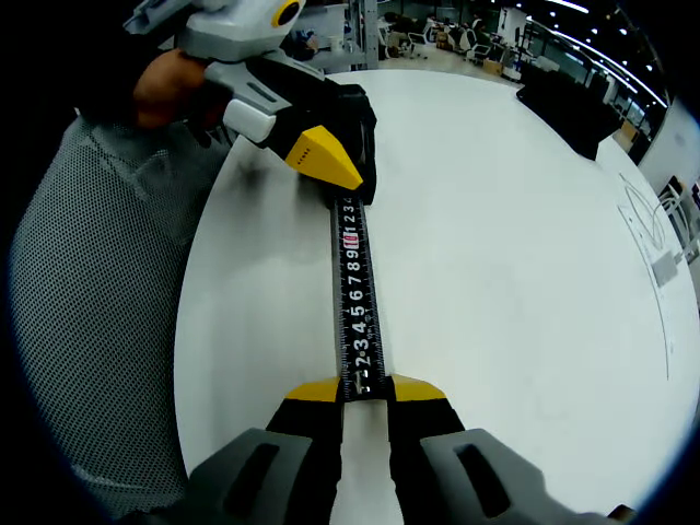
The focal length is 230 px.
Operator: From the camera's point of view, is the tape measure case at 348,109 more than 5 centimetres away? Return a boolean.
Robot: True
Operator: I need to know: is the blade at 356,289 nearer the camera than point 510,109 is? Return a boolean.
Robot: True
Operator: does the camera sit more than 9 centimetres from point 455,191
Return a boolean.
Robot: True
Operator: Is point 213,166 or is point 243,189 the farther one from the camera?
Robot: Point 213,166
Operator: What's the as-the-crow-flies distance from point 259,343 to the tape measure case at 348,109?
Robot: 16.5 centimetres
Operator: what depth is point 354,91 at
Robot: 12.8 centimetres
